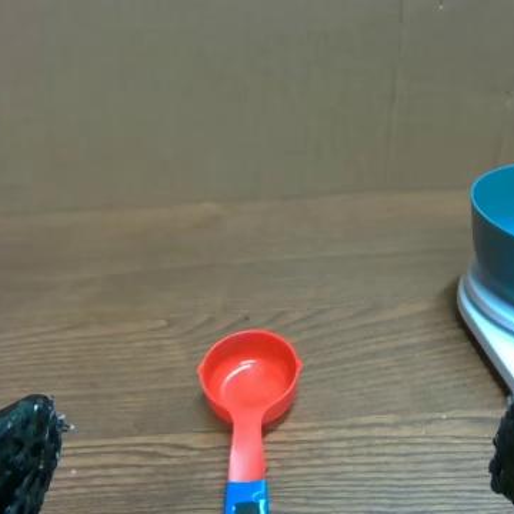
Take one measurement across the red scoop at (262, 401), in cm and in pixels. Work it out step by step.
True size ≈ 4.9 cm
Opposite edges: (217, 415), (294, 393)
Size in pixels = √((294 − 217)² + (415 − 393)²) = 80 px
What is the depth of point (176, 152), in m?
0.580
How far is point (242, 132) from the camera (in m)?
0.571
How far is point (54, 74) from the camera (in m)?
0.526
